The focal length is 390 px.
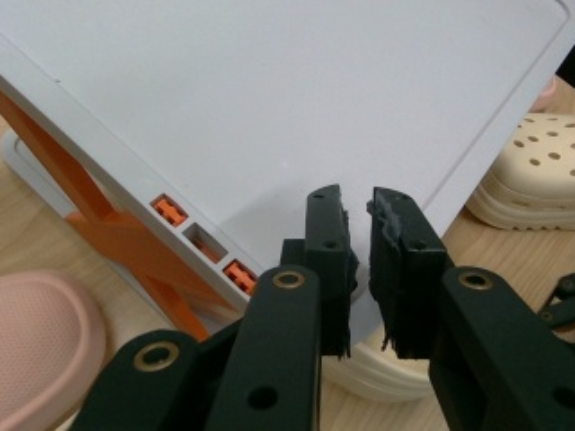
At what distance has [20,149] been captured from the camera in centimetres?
28.7

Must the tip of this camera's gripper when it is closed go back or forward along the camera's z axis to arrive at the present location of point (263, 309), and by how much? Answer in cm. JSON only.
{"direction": "back", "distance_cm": 4.7}

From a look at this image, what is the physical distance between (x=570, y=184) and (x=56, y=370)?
14.60 inches

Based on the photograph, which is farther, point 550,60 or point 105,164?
point 550,60

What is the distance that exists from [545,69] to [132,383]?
198mm

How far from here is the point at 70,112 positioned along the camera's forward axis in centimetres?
9.8

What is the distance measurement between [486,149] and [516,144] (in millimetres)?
214

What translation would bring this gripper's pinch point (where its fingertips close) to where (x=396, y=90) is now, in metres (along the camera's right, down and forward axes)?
(0.021, -0.047, 0.028)

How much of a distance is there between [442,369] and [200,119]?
8.5 cm

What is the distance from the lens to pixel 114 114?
0.339 ft

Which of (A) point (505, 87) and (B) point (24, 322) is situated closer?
(A) point (505, 87)

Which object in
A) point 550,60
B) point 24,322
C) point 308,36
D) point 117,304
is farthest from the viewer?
point 117,304

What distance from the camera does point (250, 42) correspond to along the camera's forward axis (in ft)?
0.43

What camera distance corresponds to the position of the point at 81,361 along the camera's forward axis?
0.22m

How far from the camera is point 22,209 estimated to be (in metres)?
0.28

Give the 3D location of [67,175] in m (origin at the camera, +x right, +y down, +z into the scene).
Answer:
(-0.084, -0.016, 0.156)

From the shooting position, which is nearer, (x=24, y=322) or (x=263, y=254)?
(x=263, y=254)

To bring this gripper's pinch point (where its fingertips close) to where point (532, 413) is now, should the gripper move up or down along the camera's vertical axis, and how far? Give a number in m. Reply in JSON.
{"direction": "down", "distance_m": 0.021}

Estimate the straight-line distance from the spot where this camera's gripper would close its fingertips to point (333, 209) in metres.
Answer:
0.02

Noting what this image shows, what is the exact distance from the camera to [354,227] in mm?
103

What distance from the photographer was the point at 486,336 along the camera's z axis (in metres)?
0.06

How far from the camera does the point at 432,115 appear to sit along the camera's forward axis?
135 millimetres

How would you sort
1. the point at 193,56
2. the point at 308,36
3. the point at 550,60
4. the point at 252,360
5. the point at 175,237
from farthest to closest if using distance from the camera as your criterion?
the point at 550,60 > the point at 308,36 > the point at 193,56 > the point at 175,237 > the point at 252,360

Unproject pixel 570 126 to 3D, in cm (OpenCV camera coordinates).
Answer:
(24.3, -7.6, 31.4)

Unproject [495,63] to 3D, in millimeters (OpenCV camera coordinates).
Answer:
(90, -66, 162)

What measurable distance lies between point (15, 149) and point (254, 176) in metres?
0.26

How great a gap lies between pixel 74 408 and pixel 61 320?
0.05 m
